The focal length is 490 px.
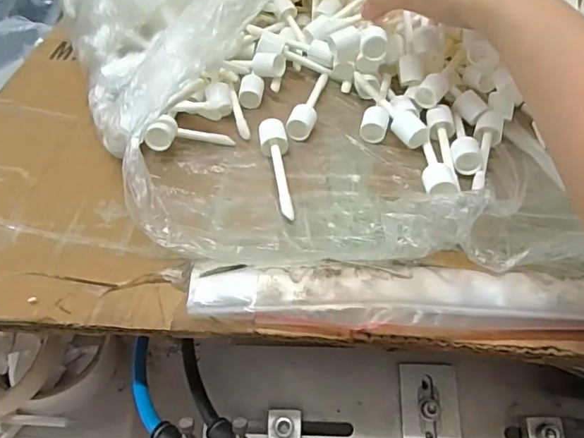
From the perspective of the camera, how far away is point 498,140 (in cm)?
34.8

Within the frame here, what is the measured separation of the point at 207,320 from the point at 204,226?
6.7 centimetres

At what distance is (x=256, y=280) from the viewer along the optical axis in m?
0.257

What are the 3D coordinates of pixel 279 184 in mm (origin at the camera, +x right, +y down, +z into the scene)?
(-8, -22, 314)

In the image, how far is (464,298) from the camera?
0.818ft

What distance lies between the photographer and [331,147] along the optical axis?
1.134 ft

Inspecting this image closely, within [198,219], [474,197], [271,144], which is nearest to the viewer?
[474,197]

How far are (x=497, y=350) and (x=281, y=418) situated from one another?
0.132 m

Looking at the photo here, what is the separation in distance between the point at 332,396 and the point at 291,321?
104 mm

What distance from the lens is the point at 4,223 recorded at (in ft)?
1.017

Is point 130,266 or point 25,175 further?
point 25,175

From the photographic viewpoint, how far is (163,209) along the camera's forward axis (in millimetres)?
301

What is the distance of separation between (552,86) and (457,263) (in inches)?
4.04

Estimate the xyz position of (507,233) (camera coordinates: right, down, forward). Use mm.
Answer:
(128, 8, 292)

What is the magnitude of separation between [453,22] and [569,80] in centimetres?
10.3

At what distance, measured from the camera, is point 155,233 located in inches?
10.42

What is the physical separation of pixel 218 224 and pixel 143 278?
0.054 meters

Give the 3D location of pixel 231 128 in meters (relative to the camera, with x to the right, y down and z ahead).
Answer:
(-0.044, -0.068, 0.362)

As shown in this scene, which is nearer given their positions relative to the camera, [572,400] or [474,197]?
[474,197]

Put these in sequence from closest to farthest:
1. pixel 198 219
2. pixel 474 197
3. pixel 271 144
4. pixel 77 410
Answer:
1. pixel 474 197
2. pixel 198 219
3. pixel 271 144
4. pixel 77 410

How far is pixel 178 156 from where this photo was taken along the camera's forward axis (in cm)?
34.3

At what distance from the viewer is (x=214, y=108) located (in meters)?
0.343

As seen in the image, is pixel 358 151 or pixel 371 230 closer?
pixel 371 230
